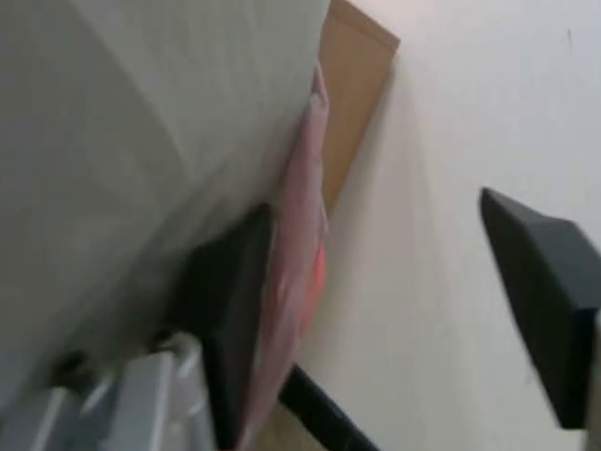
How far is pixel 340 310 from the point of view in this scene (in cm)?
66.2

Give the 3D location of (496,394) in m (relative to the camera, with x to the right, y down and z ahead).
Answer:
(0.256, 0.166, 0.577)

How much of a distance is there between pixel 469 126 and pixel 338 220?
0.673 feet

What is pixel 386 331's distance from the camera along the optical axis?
24.99 inches

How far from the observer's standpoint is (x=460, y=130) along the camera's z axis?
550mm

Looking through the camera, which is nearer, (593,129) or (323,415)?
(593,129)

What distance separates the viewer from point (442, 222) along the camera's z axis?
577 mm

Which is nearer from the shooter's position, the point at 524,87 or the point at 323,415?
the point at 524,87

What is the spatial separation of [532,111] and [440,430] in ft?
1.125

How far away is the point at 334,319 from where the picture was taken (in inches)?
26.34

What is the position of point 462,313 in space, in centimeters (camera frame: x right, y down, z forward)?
(21.4, 8.7, 58.2)

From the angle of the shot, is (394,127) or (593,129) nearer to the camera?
(593,129)

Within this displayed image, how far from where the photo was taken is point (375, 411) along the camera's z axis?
0.661 meters

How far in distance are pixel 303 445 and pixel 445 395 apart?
21.8 centimetres

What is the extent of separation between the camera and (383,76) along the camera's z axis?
0.551 m

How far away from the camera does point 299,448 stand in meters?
0.680

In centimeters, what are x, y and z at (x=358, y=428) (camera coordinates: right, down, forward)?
(8.7, 22.6, 67.8)

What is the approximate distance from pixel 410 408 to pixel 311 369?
155 mm

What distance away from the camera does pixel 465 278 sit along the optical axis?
1.881 feet

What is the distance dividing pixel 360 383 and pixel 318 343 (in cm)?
7.6

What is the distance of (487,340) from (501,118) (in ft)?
0.707
